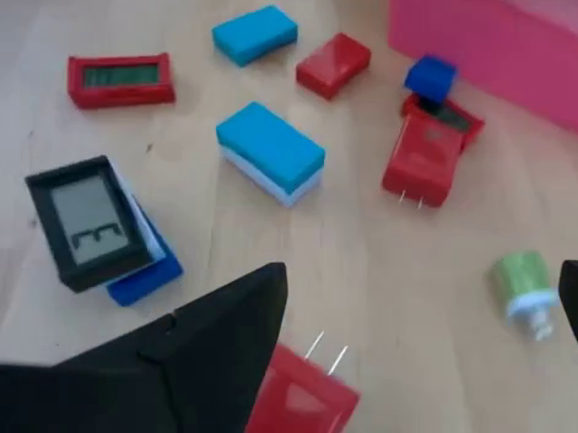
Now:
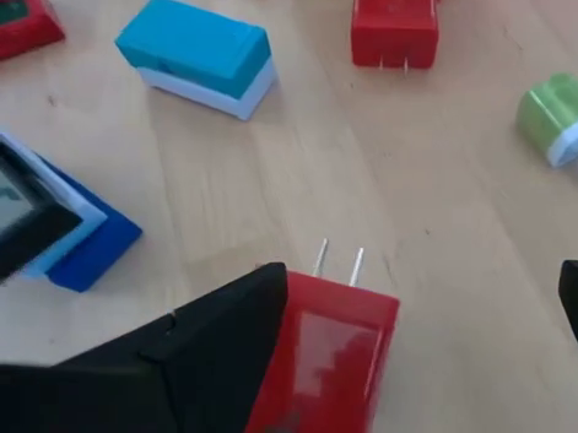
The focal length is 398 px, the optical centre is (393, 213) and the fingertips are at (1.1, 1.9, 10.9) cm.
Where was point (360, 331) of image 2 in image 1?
[326, 409]
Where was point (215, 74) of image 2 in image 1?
[279, 174]
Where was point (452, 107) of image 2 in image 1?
[445, 245]
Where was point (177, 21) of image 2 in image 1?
[265, 126]
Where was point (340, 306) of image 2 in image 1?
[317, 385]
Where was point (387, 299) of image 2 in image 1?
[351, 394]
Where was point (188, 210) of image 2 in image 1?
[222, 265]
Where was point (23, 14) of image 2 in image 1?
[153, 80]
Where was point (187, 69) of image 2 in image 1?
[260, 164]
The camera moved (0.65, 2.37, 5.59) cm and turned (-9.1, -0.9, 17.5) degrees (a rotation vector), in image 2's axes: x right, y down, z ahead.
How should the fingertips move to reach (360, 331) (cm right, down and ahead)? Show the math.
Same point in image 1: (326, 409)
Lens distortion: small
Without the rotation = (326, 409) rotated by (9.1, 0.9, -17.5) degrees = (385, 345)
Parallax in x = 385 - 360 = 25 px
Pixels from centre = 385 - 393 = -8 px
Depth = (focal length × move right - pixels from centre × move ahead) / parallax = (398 × 0.65 - (-8) × 5.59) / 25 = (258.7 - (-44.72)) / 25 = 303.42 / 25 = 12.1 cm
Right of the camera = (x - centre x) × depth / focal length = (360 - 393) × 12.1 / 398 = -1.0 cm
Down from the camera = (y - centre y) × depth / focal length = (331 - 213) × 12.1 / 398 = 3.6 cm
From the fingertips = (right, down, depth) - fingertips = (-1.0, 3.6, 12.1) - (1.1, 1.9, 10.9) = (-2.1, 1.7, 1.2) cm
Would the fingertips close on that exact spot? no
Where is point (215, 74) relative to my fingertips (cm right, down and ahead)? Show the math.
Same point in image 1: (279, 174)
Lens distortion: small
Without the rotation = (279, 174) rotated by (9.1, 0.9, -17.5) degrees = (267, 146)
Parallax in y = 146 - 74 = 72 px
Pixels from centre = 146 - 213 = -67 px
Depth = (focal length × move down - pixels from centre × move ahead) / parallax = (398 × 2.37 - (-67) × 5.59) / 72 = (943.26 - (-374.53)) / 72 = 1317.79 / 72 = 18.3 cm
Right of the camera = (x - centre x) × depth / focal length = (215 - 393) × 18.3 / 398 = -8.2 cm
Down from the camera = (y - centre y) × depth / focal length = (74 - 213) × 18.3 / 398 = -6.4 cm
From the fingertips = (right, down, depth) - fingertips = (-8.2, -6.4, 18.3) - (1.1, 1.9, 10.9) = (-9.3, -8.3, 7.4) cm
Would the fingertips close on that exact spot? no
